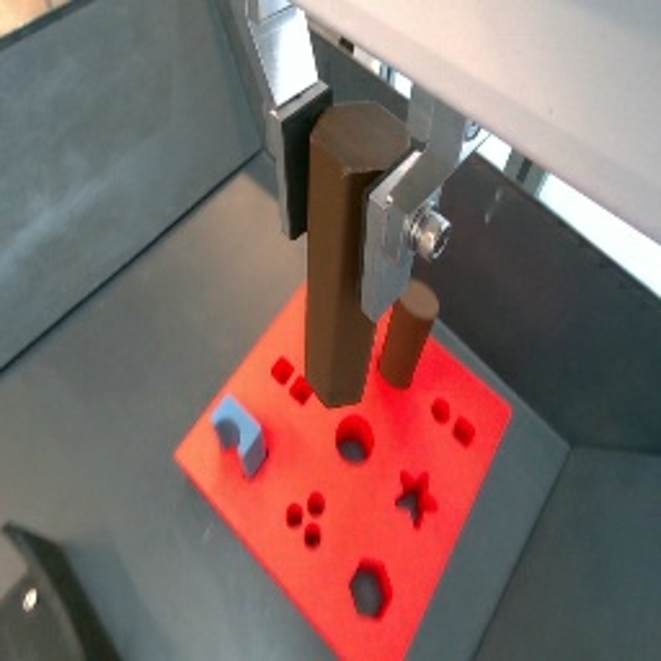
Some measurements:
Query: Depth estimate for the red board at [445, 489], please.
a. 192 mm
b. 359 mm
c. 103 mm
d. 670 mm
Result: b.
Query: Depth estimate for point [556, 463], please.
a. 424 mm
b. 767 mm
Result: a.
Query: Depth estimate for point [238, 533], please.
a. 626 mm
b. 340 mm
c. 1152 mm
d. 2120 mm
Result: b.
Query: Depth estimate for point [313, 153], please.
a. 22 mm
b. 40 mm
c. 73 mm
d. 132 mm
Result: d.
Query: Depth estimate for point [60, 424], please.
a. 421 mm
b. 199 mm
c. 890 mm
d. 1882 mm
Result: a.
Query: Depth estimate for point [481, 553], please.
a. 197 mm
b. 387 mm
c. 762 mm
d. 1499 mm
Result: b.
